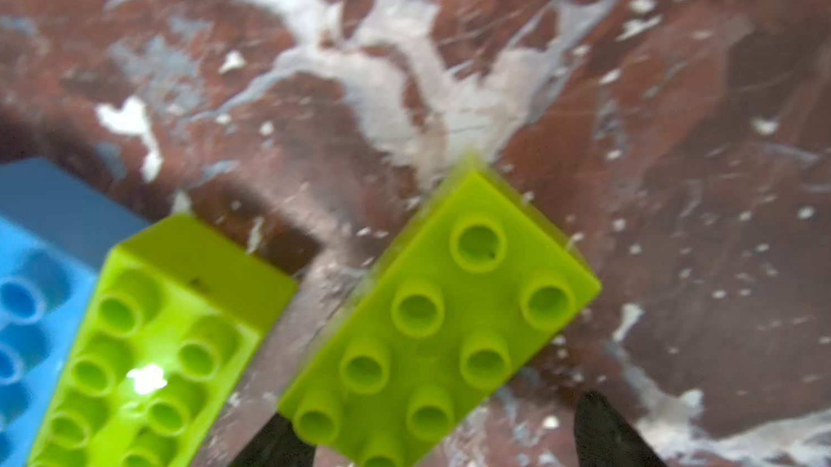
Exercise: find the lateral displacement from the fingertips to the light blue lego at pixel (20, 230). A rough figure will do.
8 cm left
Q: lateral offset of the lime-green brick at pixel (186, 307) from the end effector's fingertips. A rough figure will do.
5 cm left
